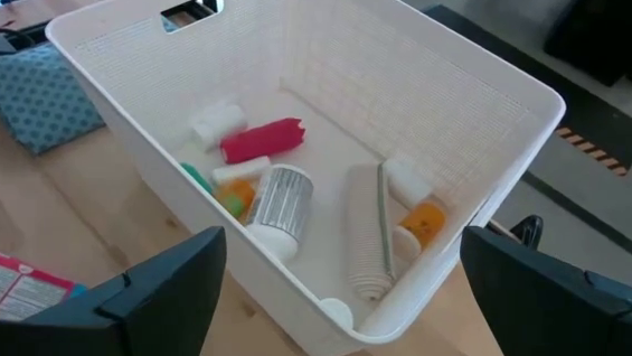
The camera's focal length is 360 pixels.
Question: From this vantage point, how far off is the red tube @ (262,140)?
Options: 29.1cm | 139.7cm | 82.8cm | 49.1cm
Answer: 49.1cm

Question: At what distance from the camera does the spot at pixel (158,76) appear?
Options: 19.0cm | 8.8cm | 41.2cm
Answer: 41.2cm

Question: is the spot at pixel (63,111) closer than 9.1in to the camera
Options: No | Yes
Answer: No

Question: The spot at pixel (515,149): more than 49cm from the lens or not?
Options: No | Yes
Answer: No

